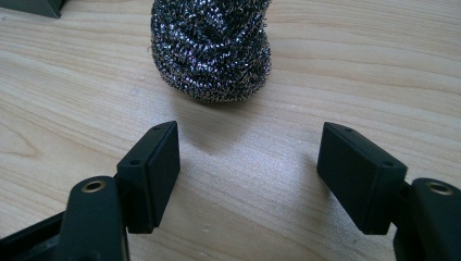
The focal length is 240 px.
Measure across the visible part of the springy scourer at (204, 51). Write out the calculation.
Actual span ≈ 5.0 cm
Opposite edges: (152, 51), (269, 51)
Span in the image = 269 − 152 = 117 px
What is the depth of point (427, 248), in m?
0.051
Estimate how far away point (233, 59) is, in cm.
9.1
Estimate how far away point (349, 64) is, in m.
0.139
